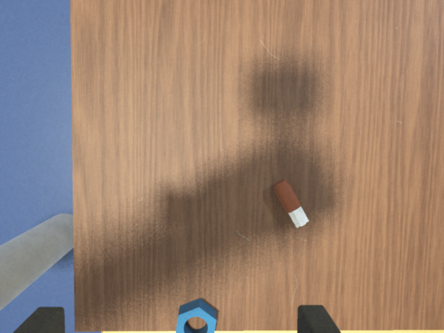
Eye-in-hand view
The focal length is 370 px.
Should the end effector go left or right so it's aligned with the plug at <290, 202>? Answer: Right
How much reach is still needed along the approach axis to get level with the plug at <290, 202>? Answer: 6.8 in
